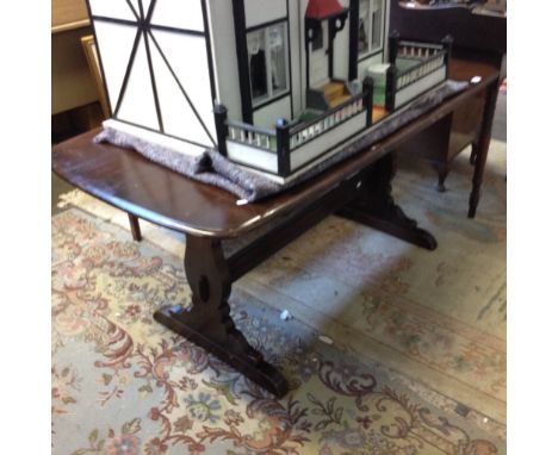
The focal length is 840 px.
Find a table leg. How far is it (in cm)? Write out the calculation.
Pixel: (217, 316)
Edges: (187, 236), (278, 396)
Apparent span = √((278 - 187)² + (396 - 236)²) = 184 px
True span ≈ 56.3 cm
Distance = focal length · true span / apparent span = 840 · 56.3 / 184 = 257.0 cm
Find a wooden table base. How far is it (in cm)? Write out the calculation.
Pixel: (224, 270)
Edges: (181, 335), (394, 173)
Apparent span = √((394 - 181)² + (335 - 173)²) = 268 px
True span ≈ 84.8 cm
Distance = focal length · true span / apparent span = 840 · 84.8 / 268 = 265.8 cm
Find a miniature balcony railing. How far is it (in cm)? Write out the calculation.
Pixel: (293, 135)
Edges: (219, 151), (371, 117)
Apparent span = √((371 - 219)² + (151 - 117)²) = 156 px
True span ≈ 40.9 cm
Distance = focal length · true span / apparent span = 840 · 40.9 / 156 = 220.2 cm
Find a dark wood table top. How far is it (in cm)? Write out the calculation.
Pixel: (210, 200)
Edges: (60, 175), (496, 75)
Apparent span = √((496 - 60)² + (175 - 75)²) = 447 px
True span ≈ 119.7 cm
Distance = focal length · true span / apparent span = 840 · 119.7 / 447 = 224.9 cm
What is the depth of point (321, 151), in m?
2.24
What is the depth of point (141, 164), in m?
2.38
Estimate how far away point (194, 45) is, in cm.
218.8
